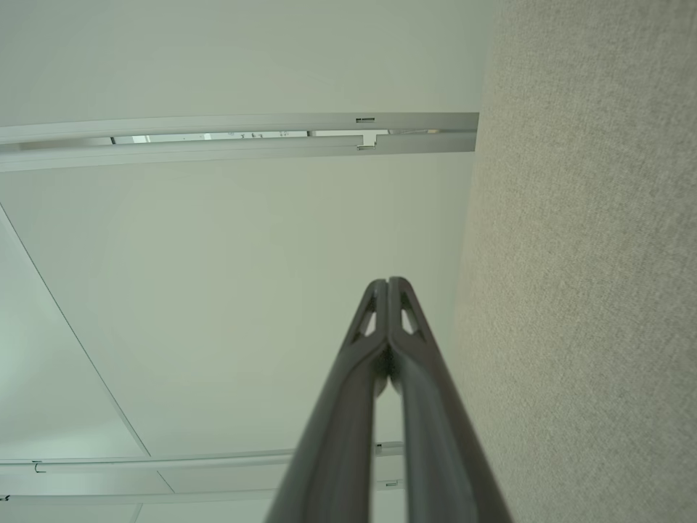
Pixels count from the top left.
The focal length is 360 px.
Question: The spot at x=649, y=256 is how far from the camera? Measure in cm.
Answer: 15.8 centimetres

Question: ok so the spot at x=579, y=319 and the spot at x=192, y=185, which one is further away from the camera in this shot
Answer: the spot at x=192, y=185

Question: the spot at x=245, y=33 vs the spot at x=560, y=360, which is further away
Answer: the spot at x=245, y=33

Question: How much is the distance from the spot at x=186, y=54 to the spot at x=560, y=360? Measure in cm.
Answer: 56.4 centimetres

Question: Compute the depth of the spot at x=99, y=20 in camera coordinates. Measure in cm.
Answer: 47.5 centimetres

